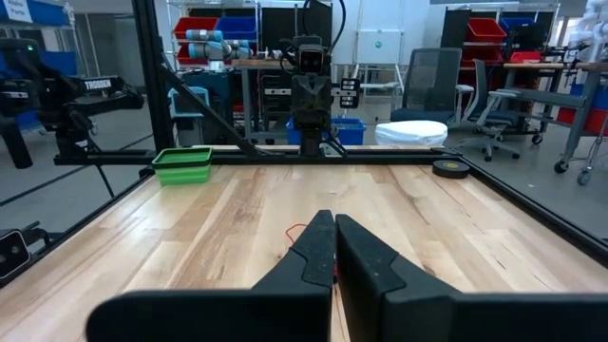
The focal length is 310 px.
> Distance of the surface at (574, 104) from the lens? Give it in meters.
2.83 m
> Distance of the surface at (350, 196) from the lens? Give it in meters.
0.58 m
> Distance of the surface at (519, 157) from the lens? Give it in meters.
3.33 m
